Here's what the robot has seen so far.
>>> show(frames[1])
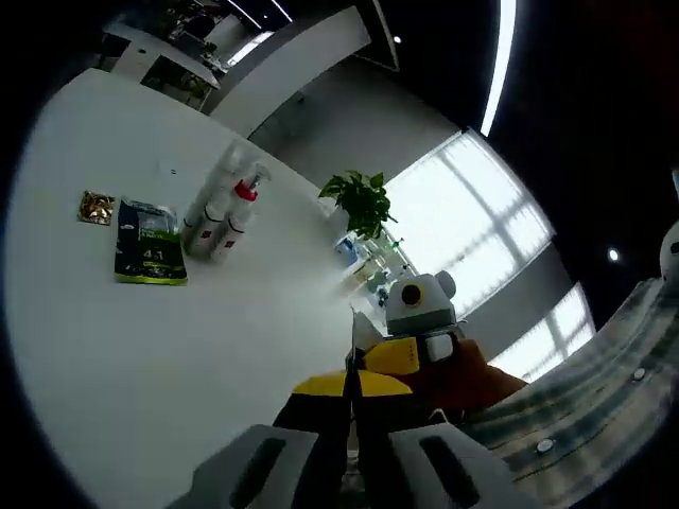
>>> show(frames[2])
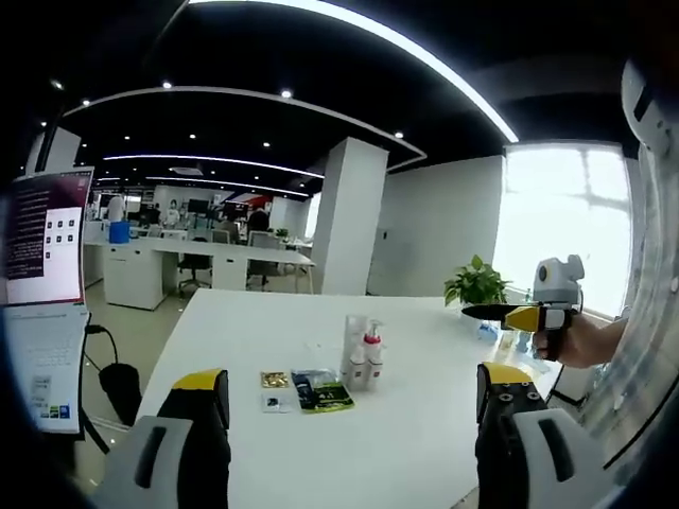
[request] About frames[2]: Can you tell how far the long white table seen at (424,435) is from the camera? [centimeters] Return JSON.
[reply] {"result_cm": 34.1}
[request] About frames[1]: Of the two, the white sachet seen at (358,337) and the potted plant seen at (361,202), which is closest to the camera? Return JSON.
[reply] {"result": "white sachet"}
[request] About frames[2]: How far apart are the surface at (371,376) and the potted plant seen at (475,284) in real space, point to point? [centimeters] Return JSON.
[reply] {"result_cm": 82.2}
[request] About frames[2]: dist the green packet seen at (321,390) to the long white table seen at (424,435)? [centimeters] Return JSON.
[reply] {"result_cm": 25.1}
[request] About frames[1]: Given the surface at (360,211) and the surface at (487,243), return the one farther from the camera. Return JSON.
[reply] {"result": "surface at (487,243)"}
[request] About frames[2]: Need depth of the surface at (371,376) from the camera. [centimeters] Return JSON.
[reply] {"result_cm": 48.1}
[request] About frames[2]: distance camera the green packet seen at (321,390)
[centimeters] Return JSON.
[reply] {"result_cm": 45.8}
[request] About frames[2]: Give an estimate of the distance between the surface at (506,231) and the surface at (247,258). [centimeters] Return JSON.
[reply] {"result_cm": 293.5}
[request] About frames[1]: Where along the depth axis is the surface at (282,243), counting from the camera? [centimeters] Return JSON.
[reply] {"result_cm": 59.8}
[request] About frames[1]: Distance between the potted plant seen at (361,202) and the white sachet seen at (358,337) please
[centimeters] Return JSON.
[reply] {"result_cm": 97.1}
